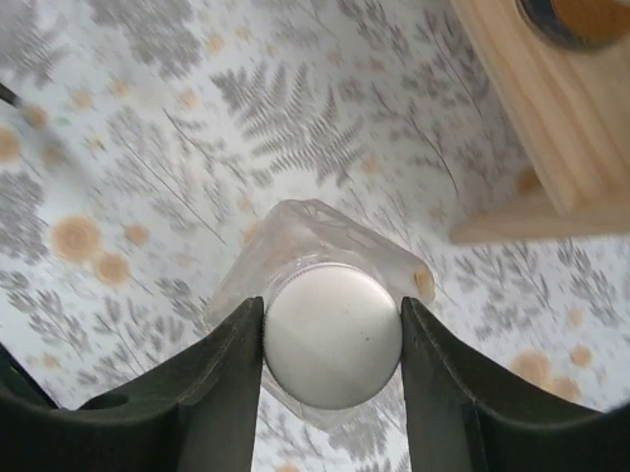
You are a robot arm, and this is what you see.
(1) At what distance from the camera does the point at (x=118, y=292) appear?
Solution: 454 mm.
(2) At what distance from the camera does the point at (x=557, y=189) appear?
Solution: 257 mm.
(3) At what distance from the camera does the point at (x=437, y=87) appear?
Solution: 474 mm.
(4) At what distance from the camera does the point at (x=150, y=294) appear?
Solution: 455 mm.
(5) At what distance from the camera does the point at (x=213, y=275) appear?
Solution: 458 mm.
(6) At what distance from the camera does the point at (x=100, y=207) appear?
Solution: 456 mm.
